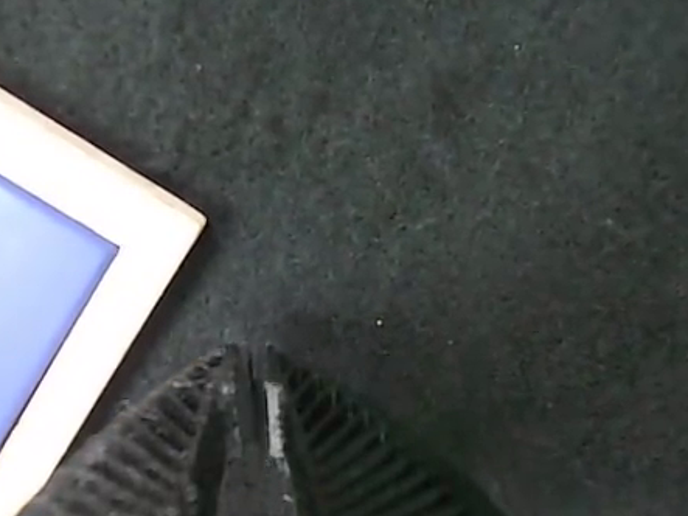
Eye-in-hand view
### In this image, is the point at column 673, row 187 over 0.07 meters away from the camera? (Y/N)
Y

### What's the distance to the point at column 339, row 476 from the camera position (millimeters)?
97

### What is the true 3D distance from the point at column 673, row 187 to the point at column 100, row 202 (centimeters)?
10.0

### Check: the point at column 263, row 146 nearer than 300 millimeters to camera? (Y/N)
Y

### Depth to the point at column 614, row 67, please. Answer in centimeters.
12.4

